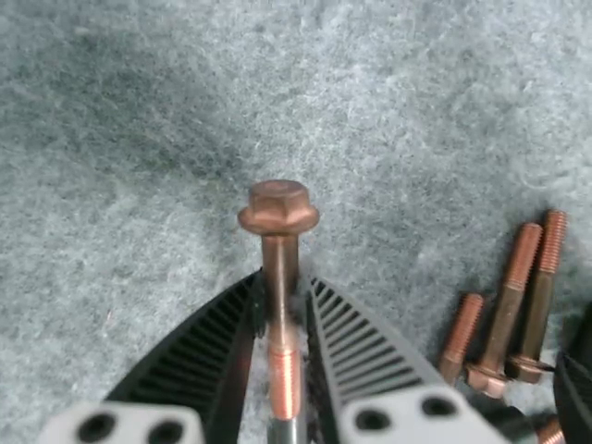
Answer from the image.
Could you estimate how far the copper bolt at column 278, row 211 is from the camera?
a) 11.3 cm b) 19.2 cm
a) 11.3 cm
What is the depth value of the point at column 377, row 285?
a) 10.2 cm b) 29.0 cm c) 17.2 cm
c) 17.2 cm
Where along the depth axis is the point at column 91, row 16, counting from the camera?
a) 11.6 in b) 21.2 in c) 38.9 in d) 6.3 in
d) 6.3 in
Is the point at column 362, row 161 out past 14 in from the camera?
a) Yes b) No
b) No
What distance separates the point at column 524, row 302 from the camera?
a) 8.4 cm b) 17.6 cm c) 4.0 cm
b) 17.6 cm
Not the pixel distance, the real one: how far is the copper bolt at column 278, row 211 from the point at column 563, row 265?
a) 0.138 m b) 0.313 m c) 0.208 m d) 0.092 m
a) 0.138 m
